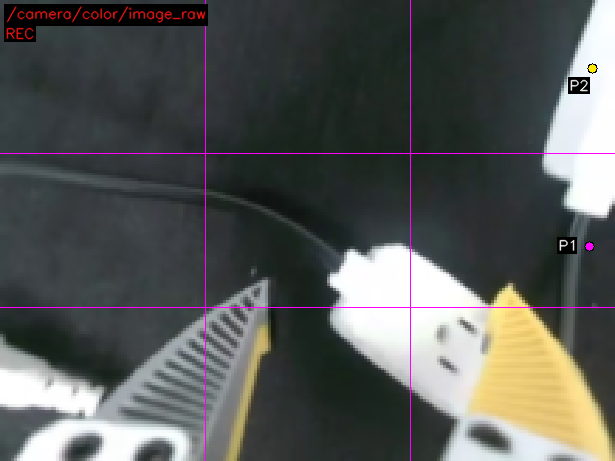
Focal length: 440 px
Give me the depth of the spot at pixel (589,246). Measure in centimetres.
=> 12.8
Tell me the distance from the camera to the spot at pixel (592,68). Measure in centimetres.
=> 11.4
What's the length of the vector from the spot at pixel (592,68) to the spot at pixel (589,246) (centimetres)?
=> 5.0
